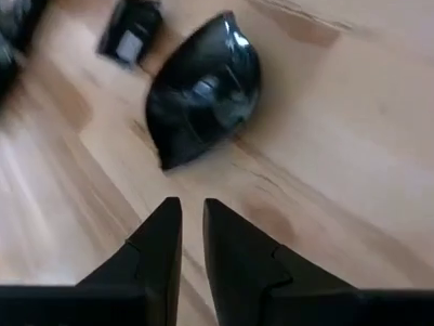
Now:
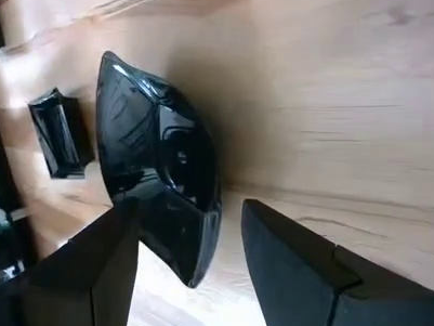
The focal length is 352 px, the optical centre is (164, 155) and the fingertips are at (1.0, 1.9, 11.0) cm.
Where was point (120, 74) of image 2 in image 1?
[226, 29]
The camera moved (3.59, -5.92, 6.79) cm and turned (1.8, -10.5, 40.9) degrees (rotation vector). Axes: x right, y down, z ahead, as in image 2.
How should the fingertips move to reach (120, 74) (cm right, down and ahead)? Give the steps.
Same point in image 1: (226, 29)
Lens distortion: small
Corrected for the turn = (226, 29) rotated by (-1.8, 10.5, -40.9) degrees = (191, 6)
Disparity in x = 191 - 120 = 71 px
Pixels from centre = 191 - 164 = 27 px
Depth = (focal length × move right - pixels from centre × move ahead) / disparity = (352 × 3.59 - 27 × 6.79) / 71 = (1263.68 - 183.33) / 71 = 1080.35 / 71 = 15.2 cm
Right of the camera = (x - centre x) × depth / focal length = (120 - 164) × 15.2 / 352 = -1.9 cm
Down from the camera = (y - centre y) × depth / focal length = (74 - 155) × 15.2 / 352 = -3.5 cm
Offset = (right, down, depth) - fingertips = (-1.9, -3.5, 15.2) - (1.0, 1.9, 11.0) = (-2.9, -5.4, 4.2) cm
Would closing now pinch that exact spot? no
